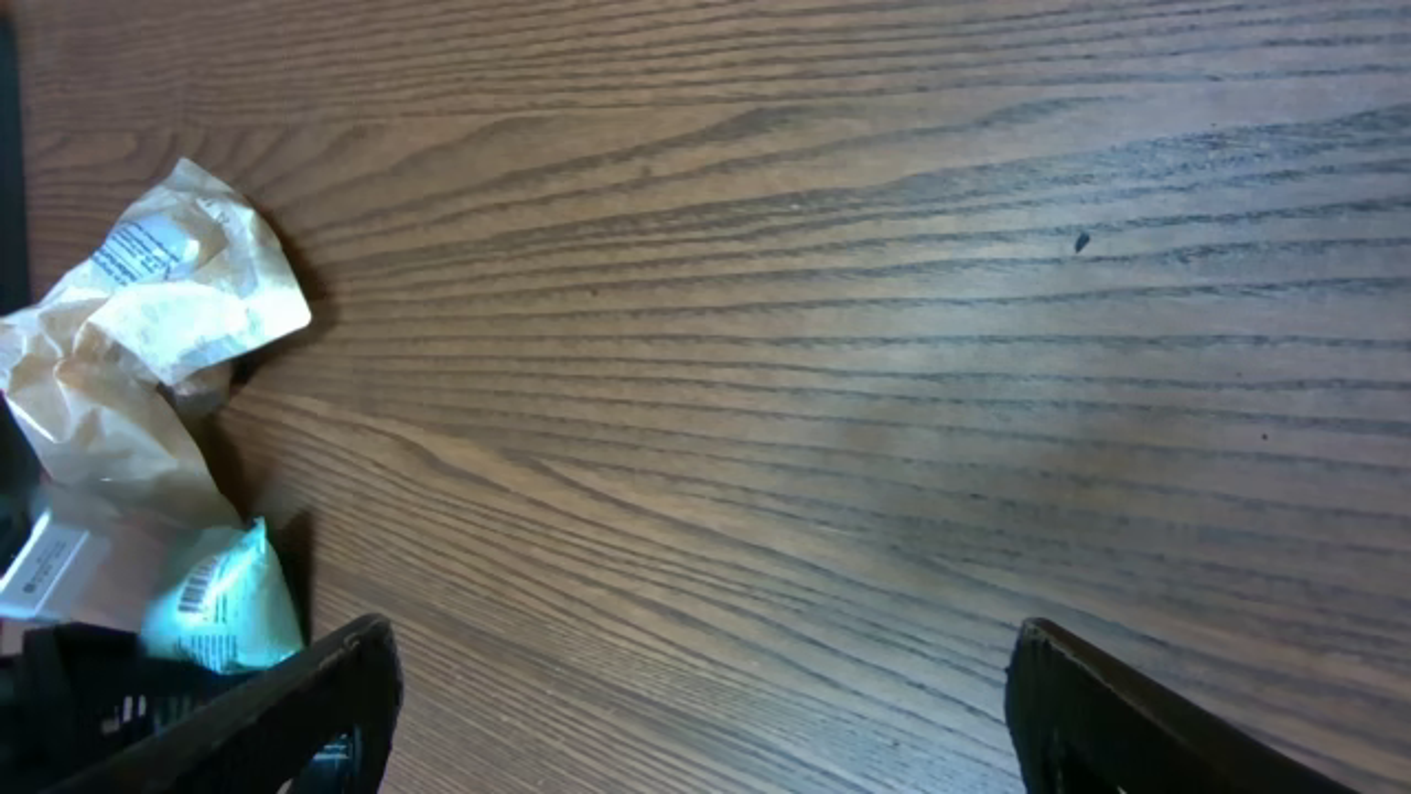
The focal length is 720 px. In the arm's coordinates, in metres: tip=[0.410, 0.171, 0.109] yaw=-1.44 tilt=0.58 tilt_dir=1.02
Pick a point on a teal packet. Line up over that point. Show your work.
Teal packet: at (223, 620)
Where the gripper would land: (890, 491)
Gap right in the image: about -0.275 m
Gap up in the image: about -0.080 m
Image right, in the arm's axes = (cos(yaw), sin(yaw)) = (cos(-1.44), sin(-1.44)) = (0.130, -0.991)
Image up, in the arm's axes = (-sin(yaw), cos(yaw)) = (0.991, 0.130)
Move = gap right * image right + gap up * image up = -0.275 * (0.130, -0.991) + (-0.080) * (0.991, 0.130) = (-0.115, 0.262) m
New position = tip + move = (0.410, 0.171) + (-0.115, 0.262) = (0.295, 0.433) m
Length of the move = sqrt((-0.115)^2 + 0.262^2) = 0.286 m
Lined up before moving (within 0.02 m)? 0.286 >= 0.02, so no
